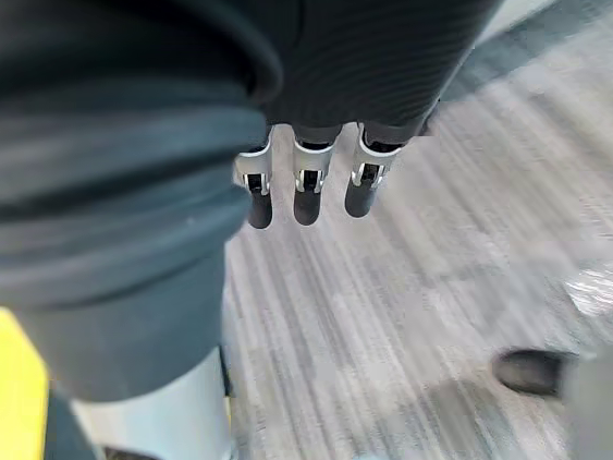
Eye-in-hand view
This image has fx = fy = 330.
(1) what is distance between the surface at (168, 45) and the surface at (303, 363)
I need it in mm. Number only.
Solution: 666
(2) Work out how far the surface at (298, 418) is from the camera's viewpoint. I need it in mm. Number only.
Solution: 612
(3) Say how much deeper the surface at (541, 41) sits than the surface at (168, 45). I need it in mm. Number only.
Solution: 599
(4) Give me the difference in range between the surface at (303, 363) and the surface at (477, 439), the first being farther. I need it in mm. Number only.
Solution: 156
